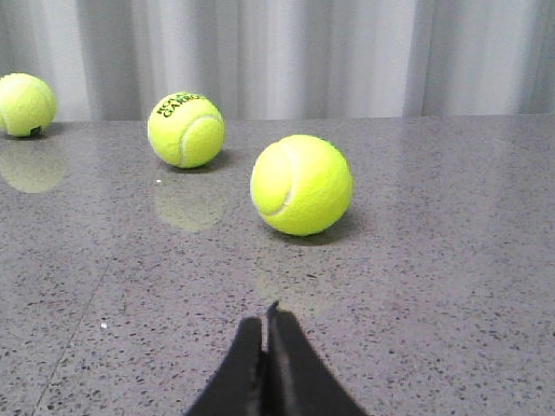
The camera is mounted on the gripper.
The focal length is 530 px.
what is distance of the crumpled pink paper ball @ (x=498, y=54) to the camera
not in frame

Could you tell me how far apart the spot at (x=98, y=290) and the spot at (x=260, y=281) really are?
9.1 cm

What distance is the plain ball @ (x=302, y=183) from the camera at?
32.2 cm

Check whether the distance from the camera to the spot at (x=146, y=291) is below 60 cm. Yes or no?
yes

